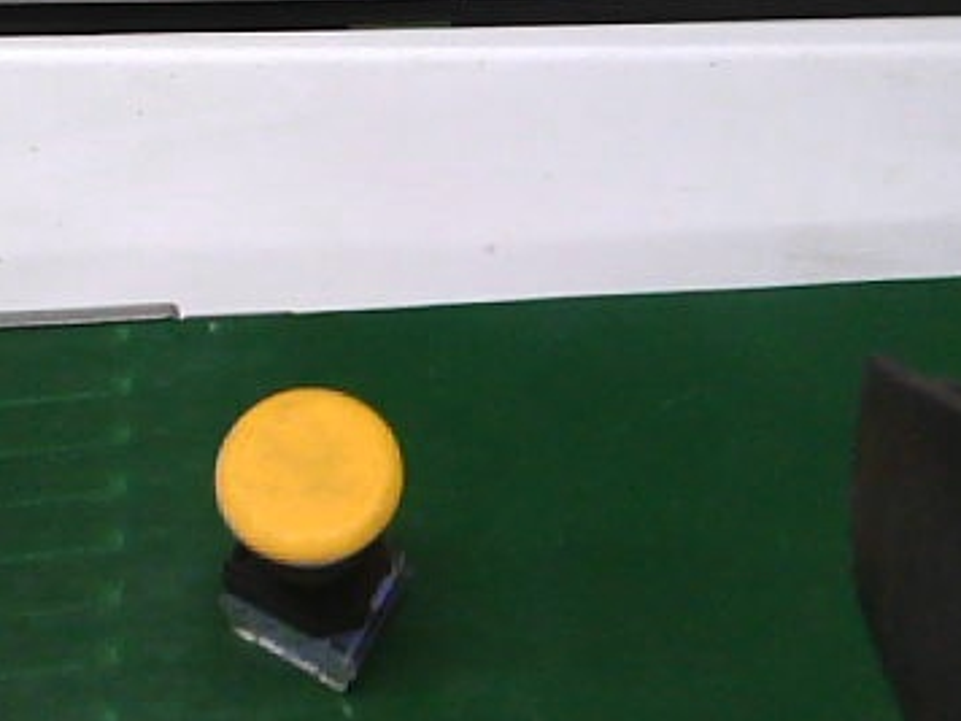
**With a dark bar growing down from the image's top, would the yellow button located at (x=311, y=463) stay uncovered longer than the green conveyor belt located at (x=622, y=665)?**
No

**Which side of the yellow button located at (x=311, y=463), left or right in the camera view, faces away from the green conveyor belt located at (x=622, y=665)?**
Left

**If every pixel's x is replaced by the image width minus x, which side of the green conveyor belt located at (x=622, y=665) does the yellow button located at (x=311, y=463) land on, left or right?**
Right

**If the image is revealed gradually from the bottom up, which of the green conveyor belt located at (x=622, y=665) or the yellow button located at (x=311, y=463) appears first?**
The green conveyor belt

